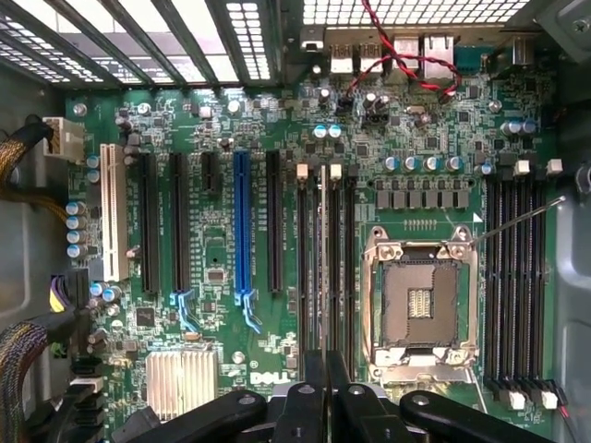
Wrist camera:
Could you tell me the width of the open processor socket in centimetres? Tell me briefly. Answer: 7.8 cm
